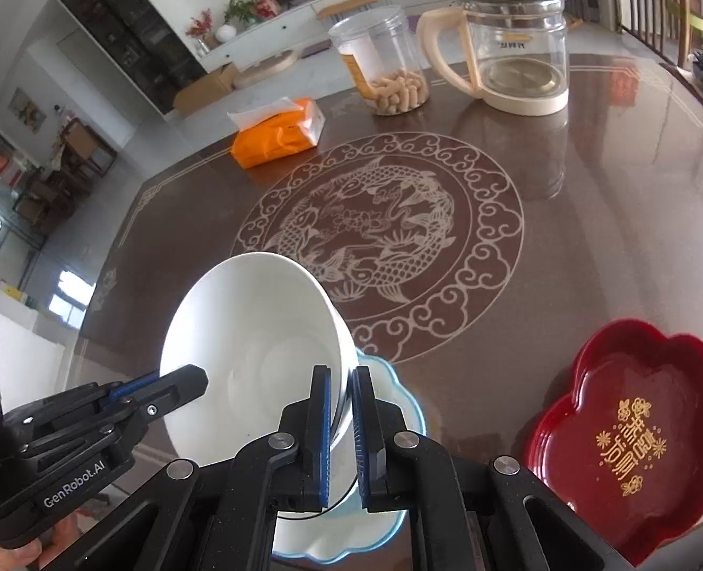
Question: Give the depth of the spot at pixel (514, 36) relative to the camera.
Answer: I'd estimate 275 mm.

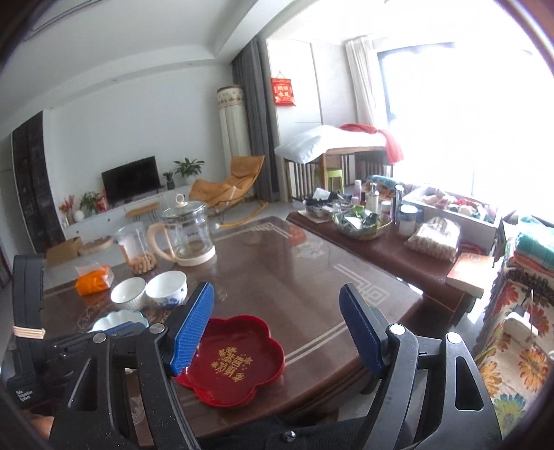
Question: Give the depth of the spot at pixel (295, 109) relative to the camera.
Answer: I'd estimate 2463 mm.

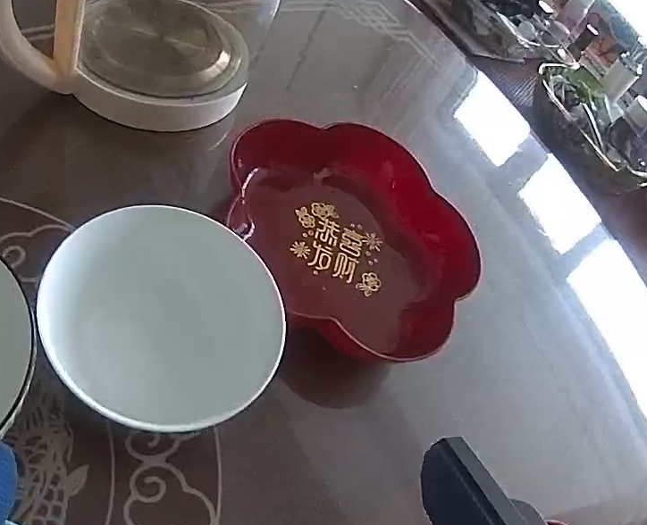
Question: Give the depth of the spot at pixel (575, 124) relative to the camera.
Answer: I'd estimate 697 mm.

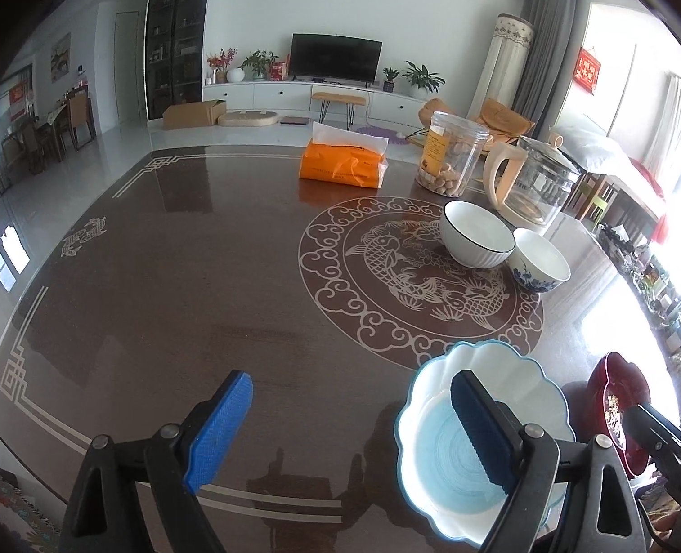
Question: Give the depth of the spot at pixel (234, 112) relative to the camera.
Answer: I'd estimate 2332 mm.

